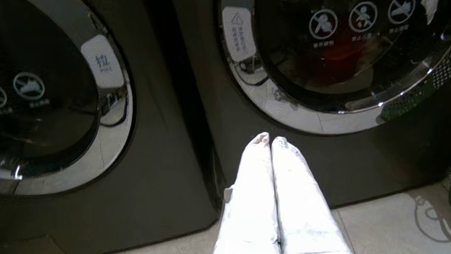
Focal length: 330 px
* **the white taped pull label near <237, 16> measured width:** 5 cm
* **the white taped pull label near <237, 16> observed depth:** 59 cm
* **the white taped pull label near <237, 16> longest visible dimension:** 9 cm
